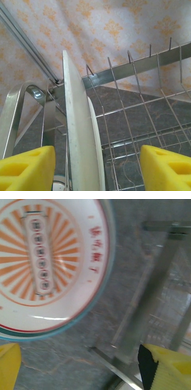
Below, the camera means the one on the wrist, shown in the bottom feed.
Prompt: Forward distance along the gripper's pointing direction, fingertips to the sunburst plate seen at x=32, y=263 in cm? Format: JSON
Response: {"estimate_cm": 9.6}

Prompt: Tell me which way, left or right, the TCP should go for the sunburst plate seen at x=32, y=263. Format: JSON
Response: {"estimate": "left"}

